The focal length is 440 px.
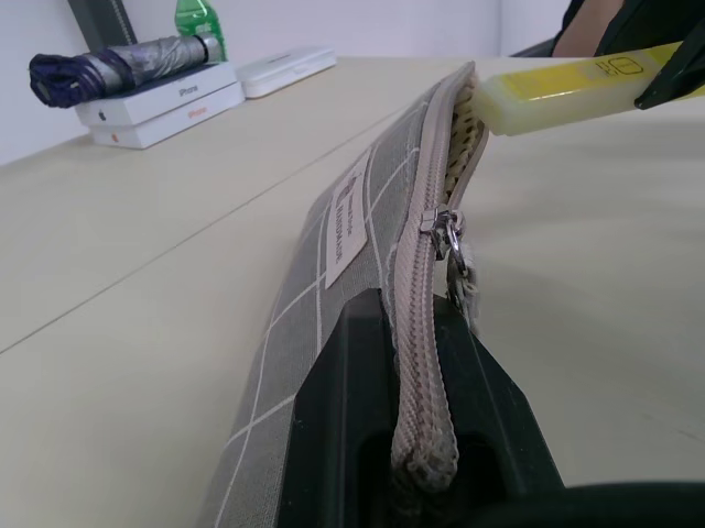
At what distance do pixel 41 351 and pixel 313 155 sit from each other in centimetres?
24.7

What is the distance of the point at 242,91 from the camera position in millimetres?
567

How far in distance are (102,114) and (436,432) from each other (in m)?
0.519

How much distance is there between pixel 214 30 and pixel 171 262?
449mm

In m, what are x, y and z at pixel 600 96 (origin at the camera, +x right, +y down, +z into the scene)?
(0.091, -0.063, 0.157)

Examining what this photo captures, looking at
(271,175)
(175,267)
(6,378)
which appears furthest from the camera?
(271,175)

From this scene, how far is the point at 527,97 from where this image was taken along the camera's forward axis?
0.483ft

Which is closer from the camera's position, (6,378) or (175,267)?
(6,378)

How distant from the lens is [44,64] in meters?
0.417

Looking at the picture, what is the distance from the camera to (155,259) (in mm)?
277

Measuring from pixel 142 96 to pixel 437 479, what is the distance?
0.508 metres

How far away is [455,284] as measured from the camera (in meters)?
0.080

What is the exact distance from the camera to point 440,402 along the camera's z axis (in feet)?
0.198

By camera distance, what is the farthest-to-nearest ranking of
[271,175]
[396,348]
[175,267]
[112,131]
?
1. [112,131]
2. [271,175]
3. [175,267]
4. [396,348]

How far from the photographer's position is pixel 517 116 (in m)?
0.147

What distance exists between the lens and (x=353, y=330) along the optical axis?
0.234ft

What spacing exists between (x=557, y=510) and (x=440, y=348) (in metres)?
0.027

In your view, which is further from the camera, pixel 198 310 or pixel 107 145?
pixel 107 145

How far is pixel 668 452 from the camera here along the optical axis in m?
0.131

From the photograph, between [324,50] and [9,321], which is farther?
[324,50]

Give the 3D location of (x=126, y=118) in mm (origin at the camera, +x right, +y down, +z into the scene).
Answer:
(-237, -156, 448)

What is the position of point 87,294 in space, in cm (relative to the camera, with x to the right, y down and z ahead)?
(-15.6, 1.6, 25.4)
